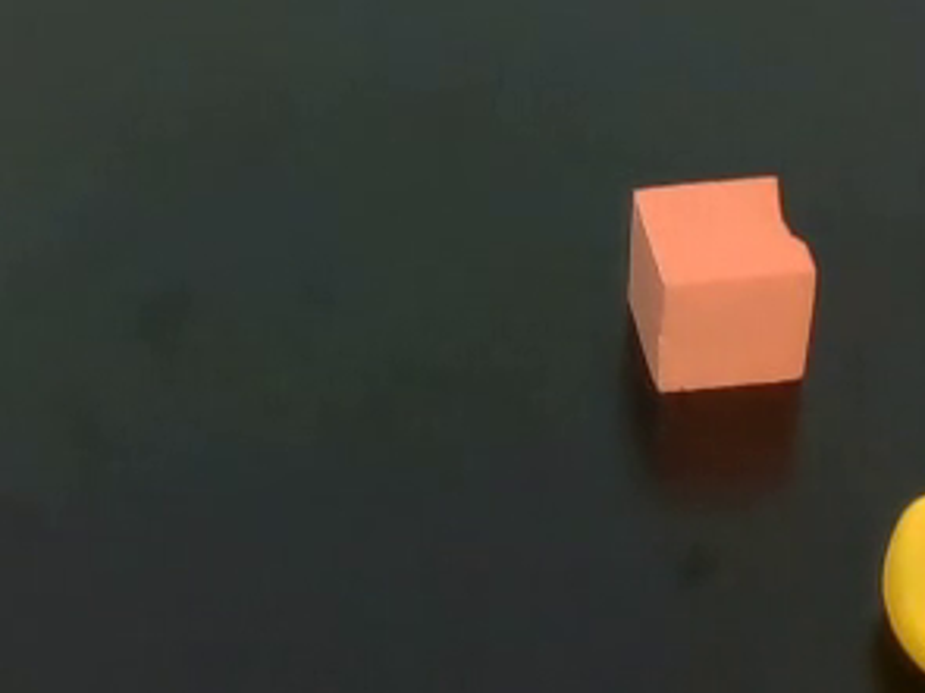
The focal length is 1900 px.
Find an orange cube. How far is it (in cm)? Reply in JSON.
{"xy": [719, 258], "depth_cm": 47.4}
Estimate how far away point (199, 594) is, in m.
0.440
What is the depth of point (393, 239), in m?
0.536
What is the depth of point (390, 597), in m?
0.436
